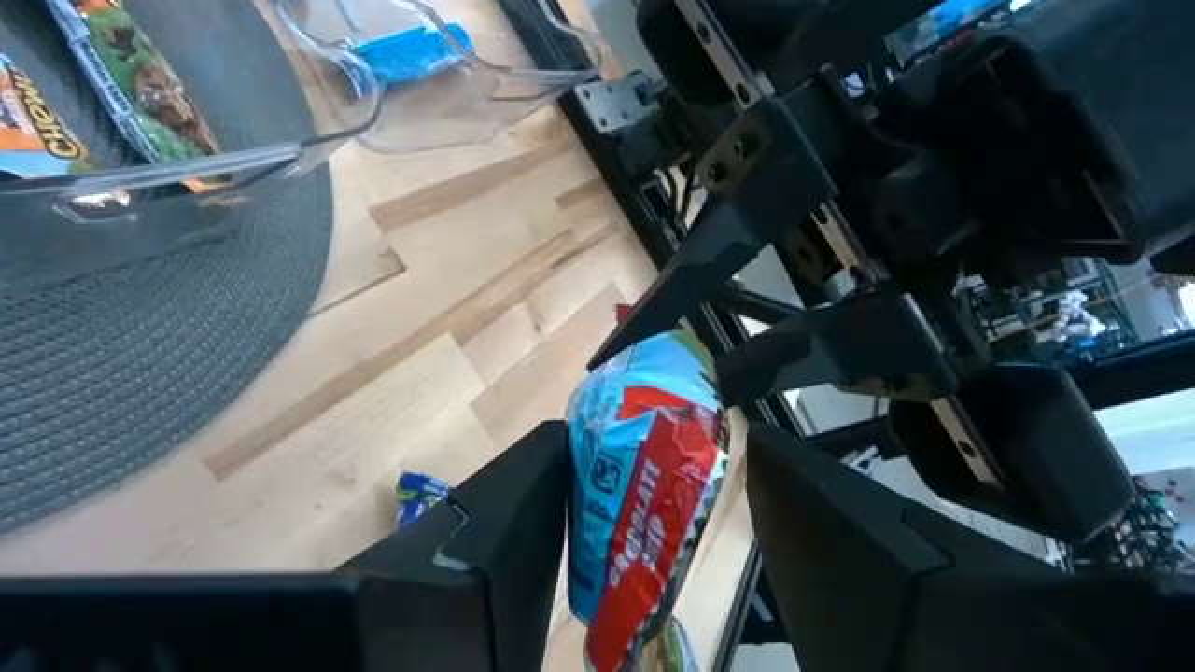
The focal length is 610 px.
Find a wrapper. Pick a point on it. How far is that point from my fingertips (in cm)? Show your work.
Where the fingertips would meet: at (658, 449), depth ~ 11.0 cm
Wrapper: at (645, 409), depth ~ 9.1 cm
Ahead = object depth - fingertip depth = 9.1 - 11.0 = -1.9 cm
Right of the fingertips ~ -0.4 cm
Down from the fingertips ~ -0.9 cm
Straight-line distance = sqrt(ahead**2 + right**2 + down**2) = sqrt((-1.9)**2 + (-0.4)**2 + (-0.9)**2) = 2.1 cm
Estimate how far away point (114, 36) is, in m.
0.258
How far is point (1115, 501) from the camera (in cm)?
14.9
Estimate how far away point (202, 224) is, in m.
0.286
